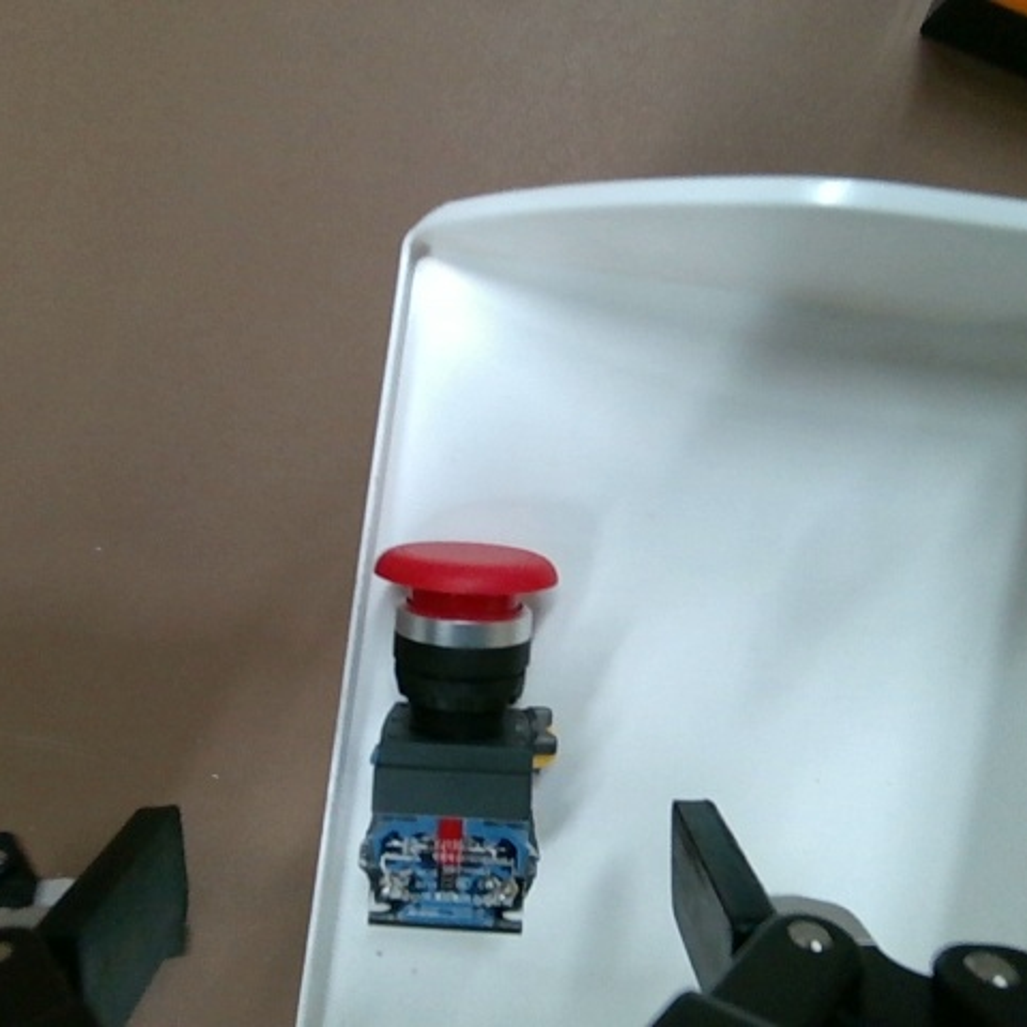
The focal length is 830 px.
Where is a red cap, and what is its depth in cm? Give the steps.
Pixel: (456, 578)
Edges: (390, 580), (557, 580)
Size in pixels = 557 - 390 = 167 px
Actual size ≈ 3.2 cm
Depth = focal length × actual size / size in pixels = 830 × 3.2 / 167 = 15.9 cm
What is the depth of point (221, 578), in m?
0.351
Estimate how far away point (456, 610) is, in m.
0.157
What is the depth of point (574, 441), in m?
0.185
